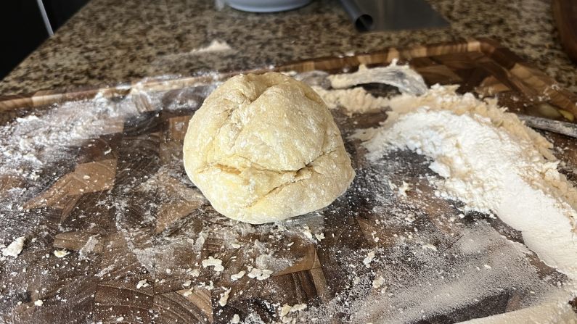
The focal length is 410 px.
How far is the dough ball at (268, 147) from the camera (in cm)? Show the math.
Opposite edges: (182, 158), (351, 159)
Physical size ≈ 9.9 cm
Apparent size = √((351 − 182)² + (159 − 158)²) = 169 px
Distance from the camera = focal length × physical size ÷ apparent size = 410 × 9.9 ÷ 169 = 24.0 cm
